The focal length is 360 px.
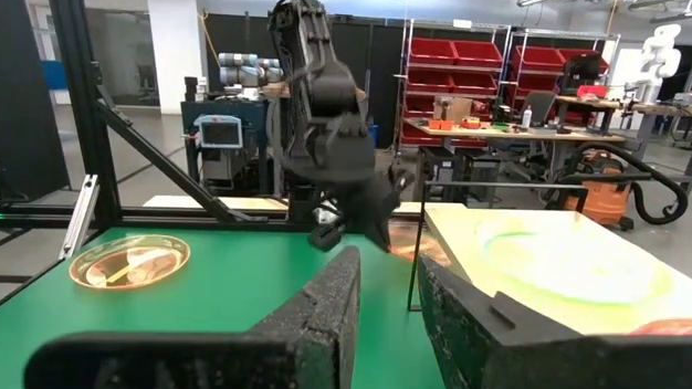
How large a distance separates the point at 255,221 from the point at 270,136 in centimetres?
214.7

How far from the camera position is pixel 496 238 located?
35.7cm

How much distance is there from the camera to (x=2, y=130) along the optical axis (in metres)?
2.435

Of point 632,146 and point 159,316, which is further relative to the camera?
point 632,146

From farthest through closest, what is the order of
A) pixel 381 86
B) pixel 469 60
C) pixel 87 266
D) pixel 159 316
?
pixel 381 86, pixel 469 60, pixel 87 266, pixel 159 316

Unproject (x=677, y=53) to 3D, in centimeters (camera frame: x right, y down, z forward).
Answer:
(245.2, -104.4, 261.2)

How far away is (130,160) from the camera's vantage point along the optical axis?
363.7 centimetres

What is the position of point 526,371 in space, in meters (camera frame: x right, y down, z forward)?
(0.025, 0.024, 0.048)

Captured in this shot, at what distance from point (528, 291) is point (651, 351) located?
26.9cm

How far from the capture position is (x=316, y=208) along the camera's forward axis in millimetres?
680

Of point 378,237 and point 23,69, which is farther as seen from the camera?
point 23,69

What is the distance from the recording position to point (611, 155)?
284.5 centimetres

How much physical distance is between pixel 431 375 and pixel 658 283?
221 mm

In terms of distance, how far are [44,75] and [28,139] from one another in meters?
0.562

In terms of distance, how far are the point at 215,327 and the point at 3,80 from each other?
3.117 metres

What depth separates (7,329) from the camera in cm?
40.5

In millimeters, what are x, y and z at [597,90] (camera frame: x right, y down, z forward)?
(2293, -953, 3213)

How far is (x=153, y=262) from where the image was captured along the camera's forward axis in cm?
54.3

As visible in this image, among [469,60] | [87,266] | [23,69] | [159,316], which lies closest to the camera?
[159,316]

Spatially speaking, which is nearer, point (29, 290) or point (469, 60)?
point (29, 290)

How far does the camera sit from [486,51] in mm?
3601

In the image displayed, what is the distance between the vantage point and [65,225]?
0.638 meters

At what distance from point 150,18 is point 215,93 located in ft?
9.402
